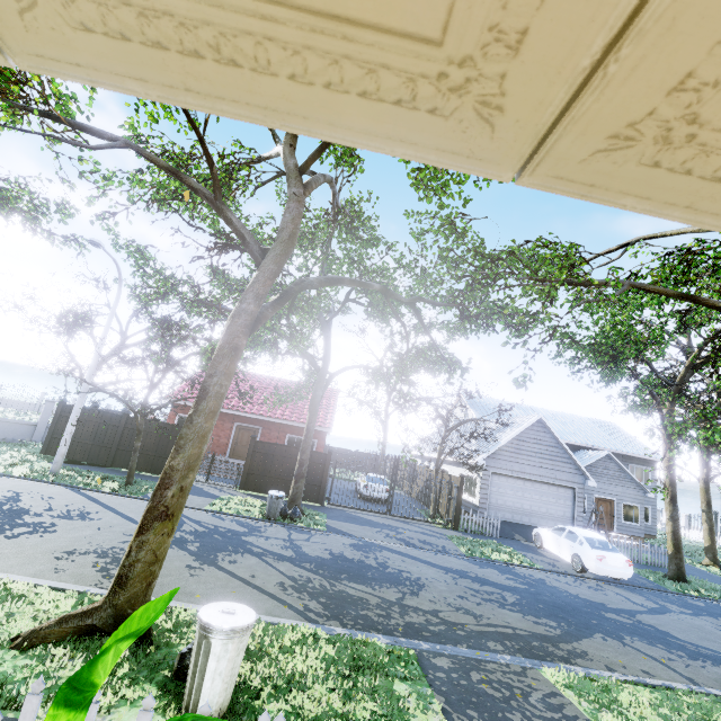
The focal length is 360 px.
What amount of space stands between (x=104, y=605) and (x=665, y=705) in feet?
29.3

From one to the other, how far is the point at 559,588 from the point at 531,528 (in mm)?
8274

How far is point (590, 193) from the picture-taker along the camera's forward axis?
28.9 inches

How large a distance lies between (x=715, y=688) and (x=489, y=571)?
5.69 metres

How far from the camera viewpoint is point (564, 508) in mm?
20281

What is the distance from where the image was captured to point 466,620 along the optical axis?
26.0ft

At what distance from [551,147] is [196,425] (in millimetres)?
6086

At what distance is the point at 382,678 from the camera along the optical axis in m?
5.08

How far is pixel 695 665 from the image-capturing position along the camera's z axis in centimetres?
783

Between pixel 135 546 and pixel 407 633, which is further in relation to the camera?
pixel 407 633

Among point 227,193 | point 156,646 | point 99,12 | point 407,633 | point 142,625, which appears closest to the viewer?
point 99,12

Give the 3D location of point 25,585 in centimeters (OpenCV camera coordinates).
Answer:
(-551, 369, 593)

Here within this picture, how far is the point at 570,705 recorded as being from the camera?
5.44m

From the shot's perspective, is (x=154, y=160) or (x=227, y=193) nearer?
(x=154, y=160)

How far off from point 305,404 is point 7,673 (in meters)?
21.3

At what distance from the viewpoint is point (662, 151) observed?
62cm

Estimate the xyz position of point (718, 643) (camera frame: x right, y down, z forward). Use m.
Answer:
(9.28, 7.35, 9.35)

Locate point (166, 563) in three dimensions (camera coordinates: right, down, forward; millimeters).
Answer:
(-4243, 4440, 7871)

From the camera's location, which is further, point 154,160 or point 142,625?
point 154,160

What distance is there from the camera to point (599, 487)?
25656 mm

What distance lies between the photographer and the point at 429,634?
6.96 metres

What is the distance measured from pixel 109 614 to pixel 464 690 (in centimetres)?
519

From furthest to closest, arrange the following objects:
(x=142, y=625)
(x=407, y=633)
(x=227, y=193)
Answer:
(x=227, y=193) → (x=407, y=633) → (x=142, y=625)
